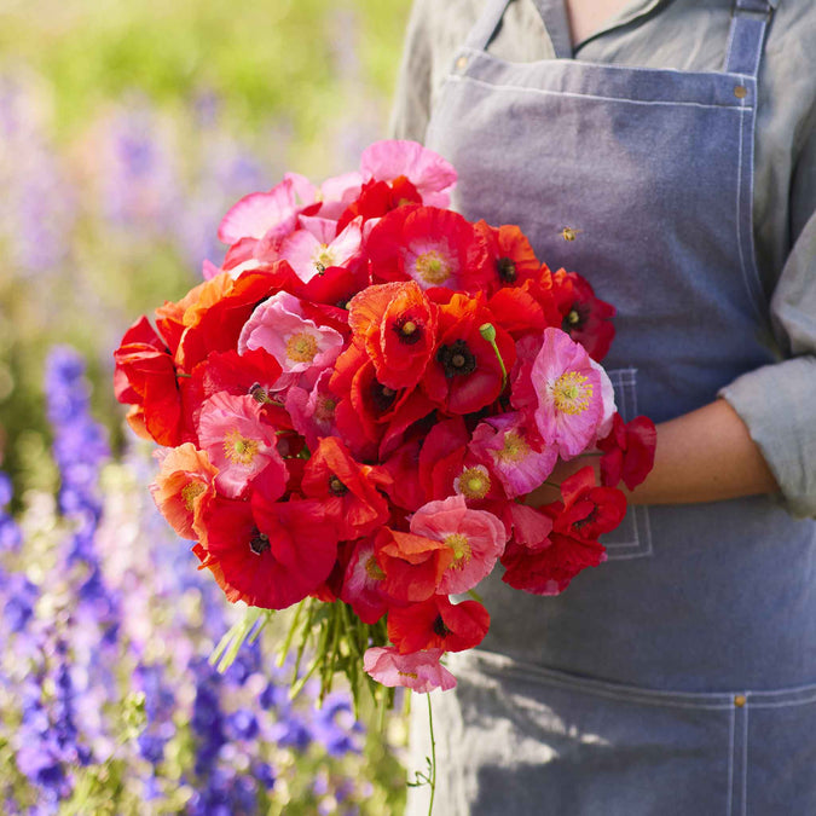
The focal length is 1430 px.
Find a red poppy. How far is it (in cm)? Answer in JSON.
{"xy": [267, 549], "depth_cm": 80.5}
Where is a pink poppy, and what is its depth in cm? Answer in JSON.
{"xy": [562, 393], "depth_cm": 81.6}
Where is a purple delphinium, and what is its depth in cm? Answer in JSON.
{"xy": [76, 447], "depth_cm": 155.3}
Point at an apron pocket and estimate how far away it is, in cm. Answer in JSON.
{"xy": [635, 516], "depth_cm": 99.1}
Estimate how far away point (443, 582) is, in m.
0.801
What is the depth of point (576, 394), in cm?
81.7
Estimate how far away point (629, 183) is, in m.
0.953
